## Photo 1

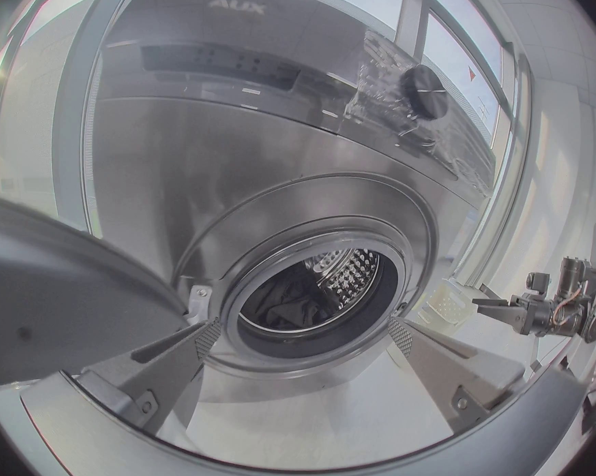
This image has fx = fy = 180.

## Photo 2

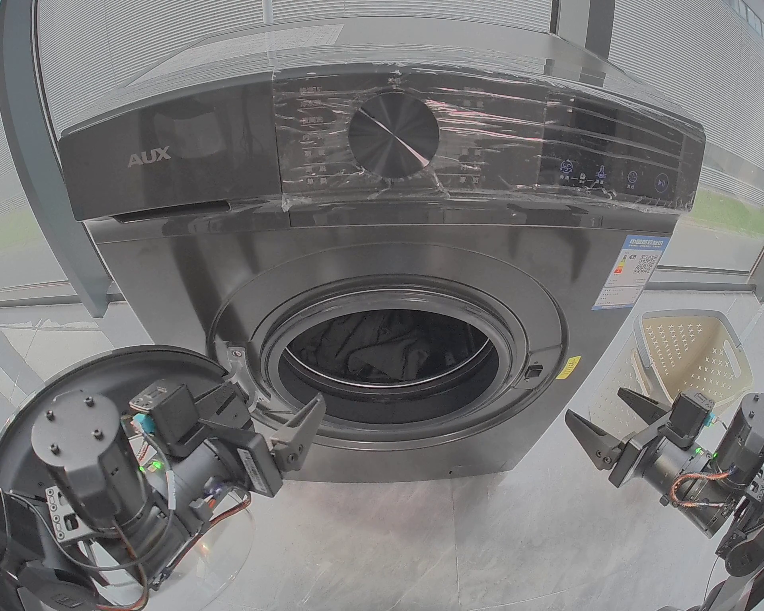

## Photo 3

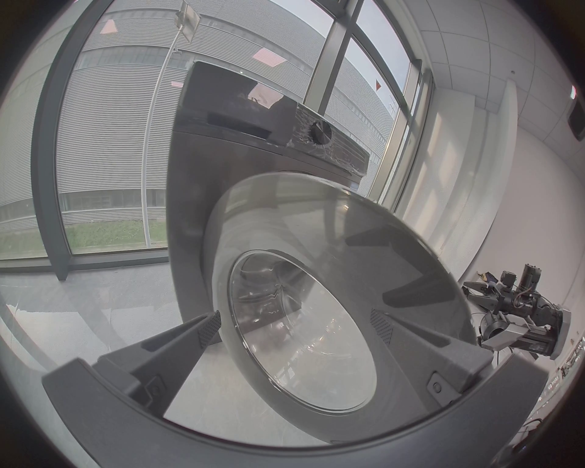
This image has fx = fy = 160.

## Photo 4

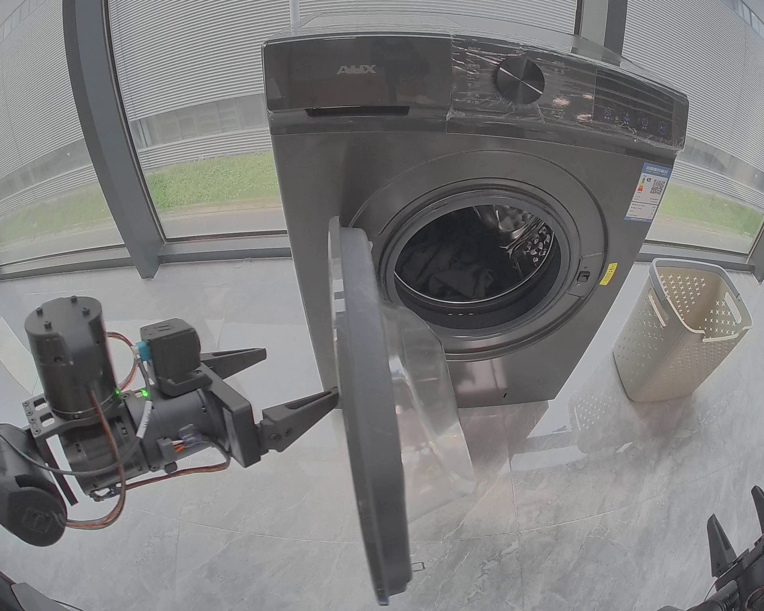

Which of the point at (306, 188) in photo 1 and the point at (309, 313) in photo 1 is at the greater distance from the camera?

point at (309, 313) in photo 1

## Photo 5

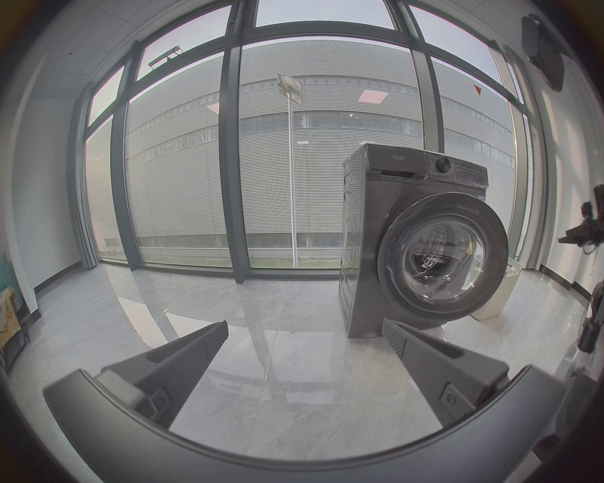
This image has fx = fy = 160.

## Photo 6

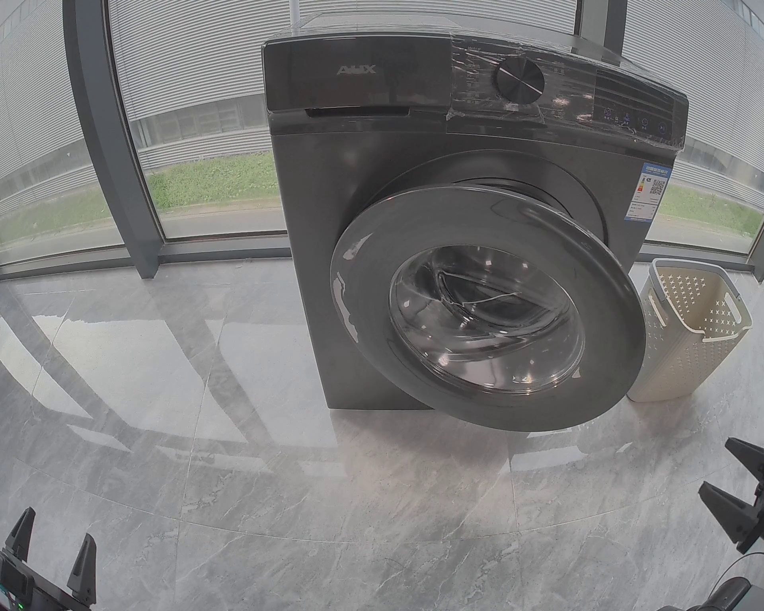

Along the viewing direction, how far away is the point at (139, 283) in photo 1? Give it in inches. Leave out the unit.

3.6

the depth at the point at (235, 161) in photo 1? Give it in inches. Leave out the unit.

4.9

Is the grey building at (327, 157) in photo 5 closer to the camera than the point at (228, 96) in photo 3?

No

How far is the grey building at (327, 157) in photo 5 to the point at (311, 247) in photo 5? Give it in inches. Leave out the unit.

26.6

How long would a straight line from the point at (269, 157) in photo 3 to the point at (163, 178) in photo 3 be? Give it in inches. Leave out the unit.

29.2

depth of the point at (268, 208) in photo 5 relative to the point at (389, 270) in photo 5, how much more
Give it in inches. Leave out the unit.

26.5

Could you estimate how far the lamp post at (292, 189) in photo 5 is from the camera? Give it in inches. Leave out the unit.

44.9

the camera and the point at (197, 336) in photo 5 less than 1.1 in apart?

No

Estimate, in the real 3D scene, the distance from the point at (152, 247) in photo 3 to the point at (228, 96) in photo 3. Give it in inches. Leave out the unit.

39.7

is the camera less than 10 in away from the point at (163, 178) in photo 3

No

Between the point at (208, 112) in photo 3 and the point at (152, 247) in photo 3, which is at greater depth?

point at (152, 247) in photo 3

